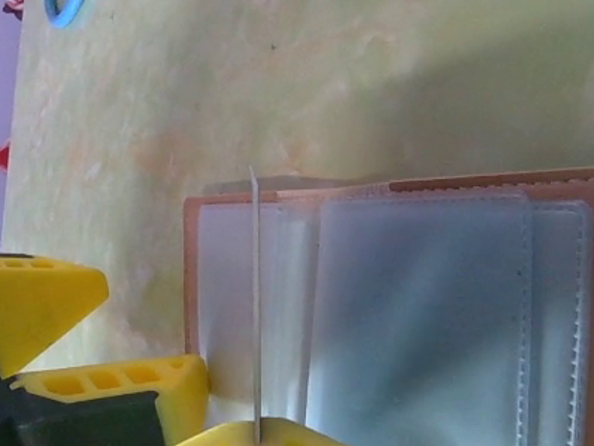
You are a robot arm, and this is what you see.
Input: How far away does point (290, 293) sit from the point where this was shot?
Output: Around 0.16 metres
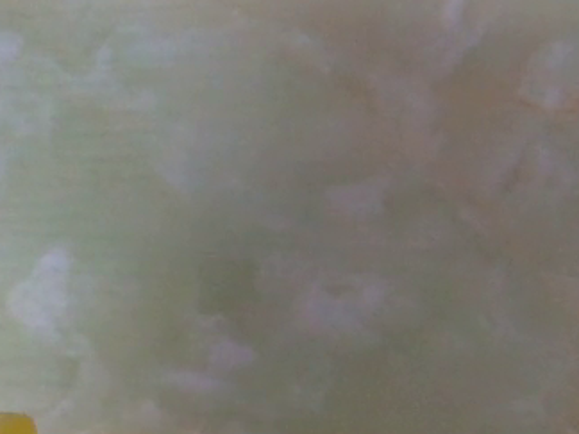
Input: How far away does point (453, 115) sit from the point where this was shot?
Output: Around 0.11 metres
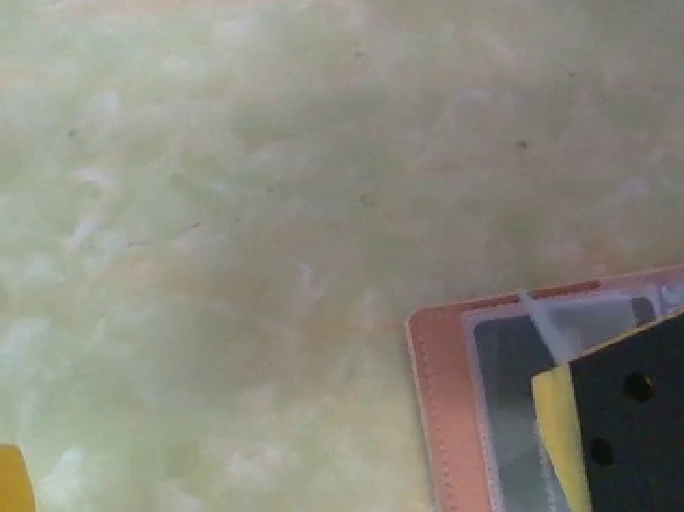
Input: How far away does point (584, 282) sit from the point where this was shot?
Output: Around 0.22 metres
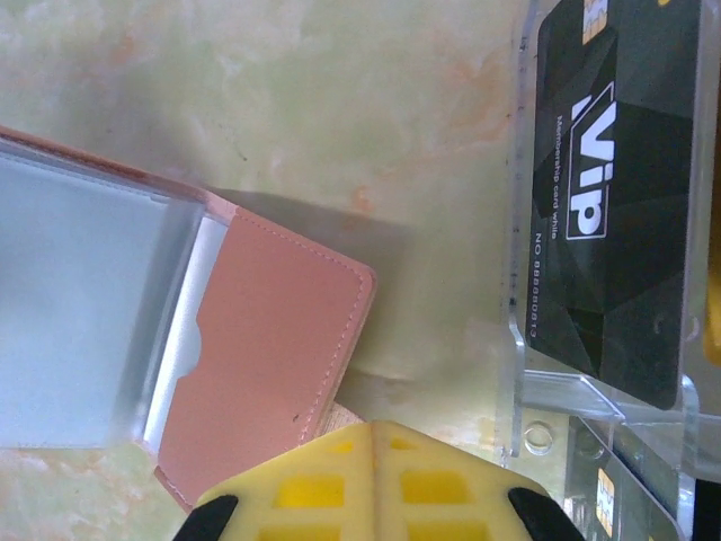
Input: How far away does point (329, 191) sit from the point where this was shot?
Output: Around 0.14 metres
